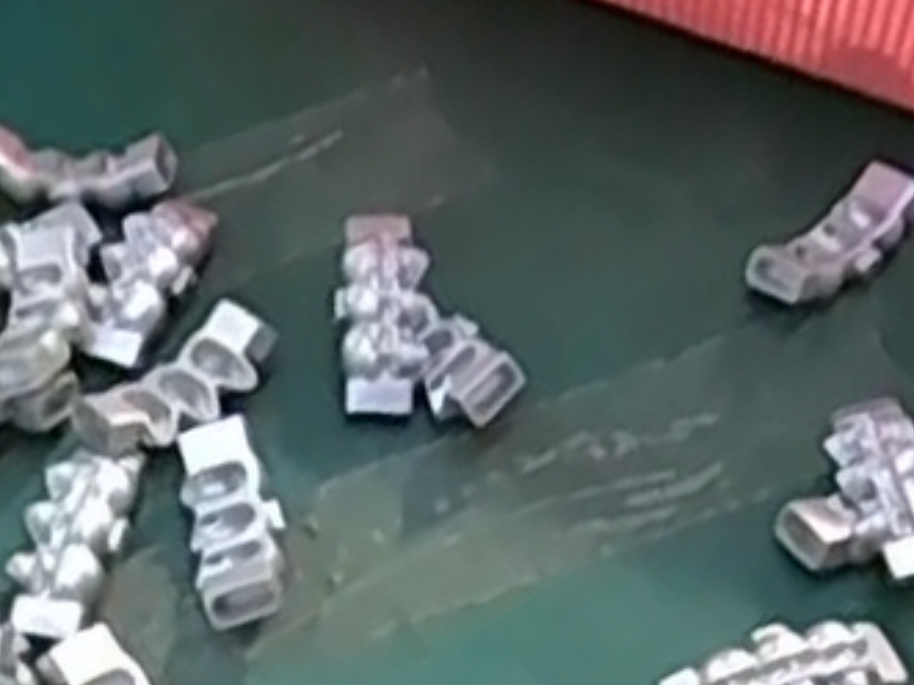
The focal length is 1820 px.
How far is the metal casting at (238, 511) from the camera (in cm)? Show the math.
Opposite edges: (219, 418), (251, 627)
Actual size ≈ 4.4 cm
Size in pixels = sqrt((251 - 219)^2 + (627 - 418)^2) = 211 px
Depth = focal length * actual size / size in pixels = 1820 * 4.4 / 211 = 38.0 cm
